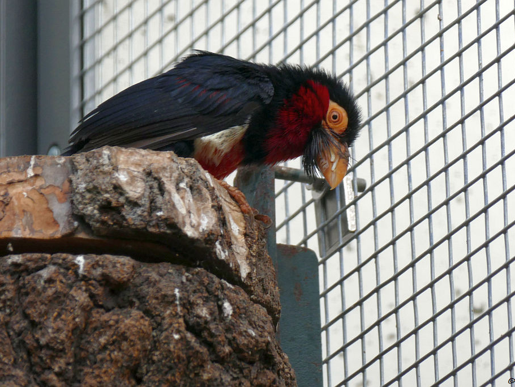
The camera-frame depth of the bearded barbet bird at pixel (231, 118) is 75.2 cm.
